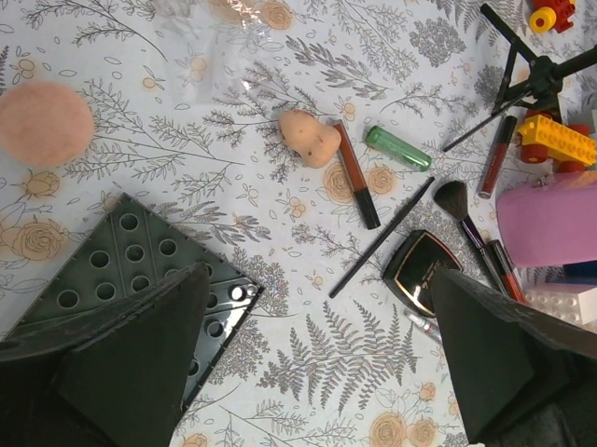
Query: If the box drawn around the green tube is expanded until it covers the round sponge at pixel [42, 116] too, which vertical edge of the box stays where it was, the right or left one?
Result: right
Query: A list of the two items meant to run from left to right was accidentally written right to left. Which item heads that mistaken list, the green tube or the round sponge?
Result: the green tube
